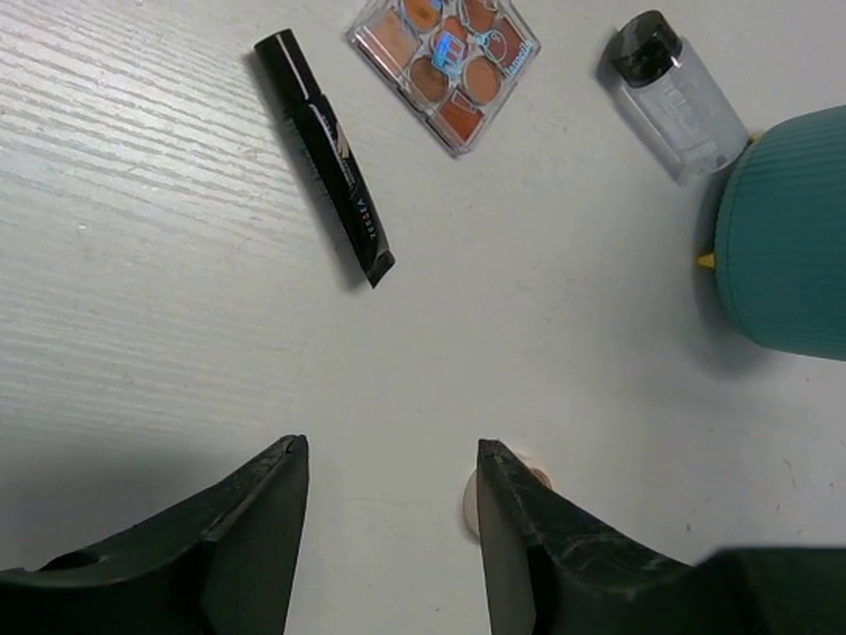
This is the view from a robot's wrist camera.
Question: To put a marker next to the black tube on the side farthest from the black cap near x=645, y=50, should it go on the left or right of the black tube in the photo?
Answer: left

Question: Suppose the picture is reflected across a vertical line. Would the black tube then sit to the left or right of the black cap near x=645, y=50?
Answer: right

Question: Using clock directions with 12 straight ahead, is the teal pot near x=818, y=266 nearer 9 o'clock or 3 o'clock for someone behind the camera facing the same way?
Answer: 3 o'clock

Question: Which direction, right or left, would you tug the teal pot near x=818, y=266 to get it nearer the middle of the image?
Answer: left

